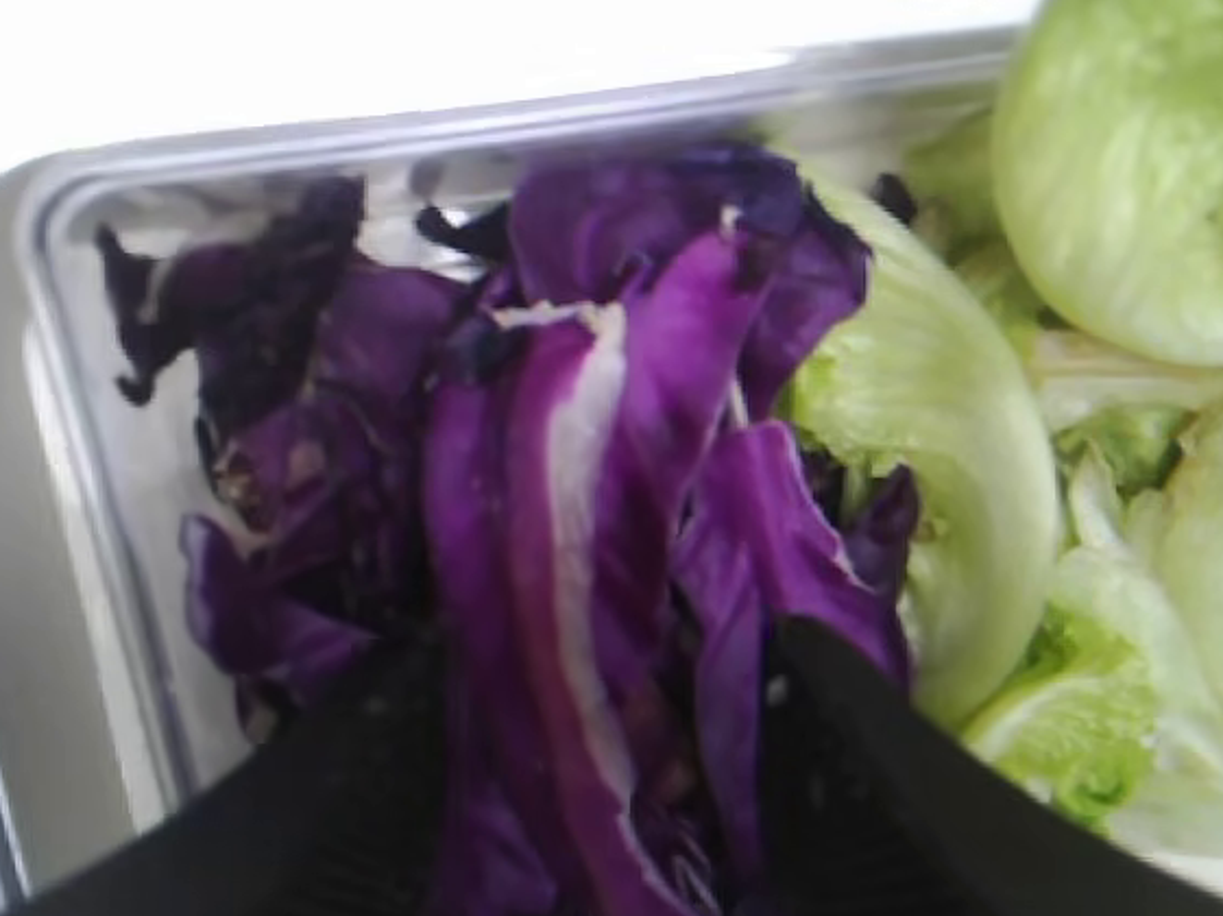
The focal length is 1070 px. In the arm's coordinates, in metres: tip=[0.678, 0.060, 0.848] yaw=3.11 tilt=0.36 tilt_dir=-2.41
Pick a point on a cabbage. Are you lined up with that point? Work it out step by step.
Cabbage: pixel (596, 568)
Going straight down, the gripper lands at: (578, 661)
Gap right in the image ≈ 0.003 m
Gap up in the image ≈ 0.011 m
Image right, in the arm's axes = (cos(yaw), sin(yaw)) = (cos(3.11), sin(3.11)) = (-1.000, 0.032)
Image up, in the arm's axes = (-sin(yaw), cos(yaw)) = (-0.032, -1.000)
Move = gap right × image right + gap up × image up = 0.003 × (-1.000, 0.032) + 0.011 × (-0.032, -1.000) = (-0.003, -0.011) m
New position = tip + move = (0.678, 0.060) + (-0.003, -0.011) = (0.675, 0.049) m
Length of the move = √((-0.003)² + (-0.011)²) = 0.011 m
Lined up (within 0.02 m)? 0.011 < 0.02, so yes
